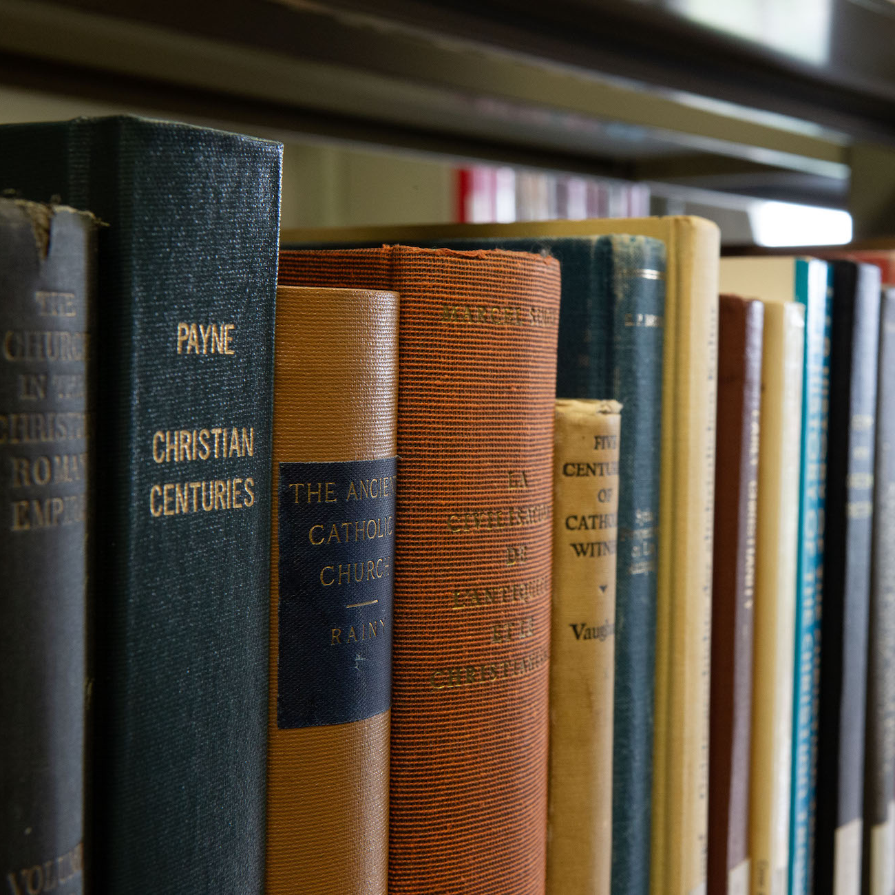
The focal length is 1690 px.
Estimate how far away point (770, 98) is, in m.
0.803
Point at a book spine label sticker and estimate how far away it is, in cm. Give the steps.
Pixel: (334, 589)
Opposite edges: (330, 723), (340, 463)
Span in pixels = √((340 − 330)² + (723 − 463)²) = 260 px
Physical span ≈ 6.7 cm
Depth = focal length × physical span / span in pixels = 1690 × 6.7 / 260 = 43.5 cm
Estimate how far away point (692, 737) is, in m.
0.514
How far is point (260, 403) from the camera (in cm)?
42.2
